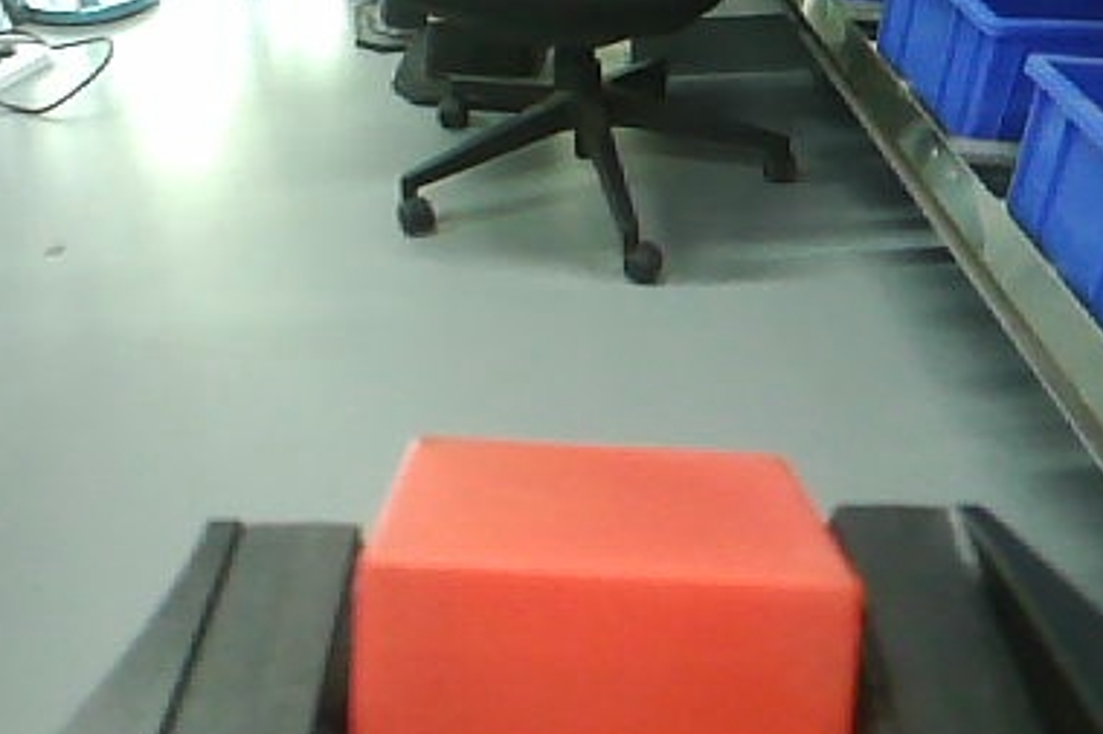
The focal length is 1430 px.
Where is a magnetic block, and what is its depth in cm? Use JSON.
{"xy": [608, 642], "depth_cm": 9.0}
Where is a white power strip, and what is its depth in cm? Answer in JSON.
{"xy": [27, 62], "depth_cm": 271.8}
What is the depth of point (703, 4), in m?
1.859
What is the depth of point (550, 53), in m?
2.614
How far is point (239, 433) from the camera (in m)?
1.722
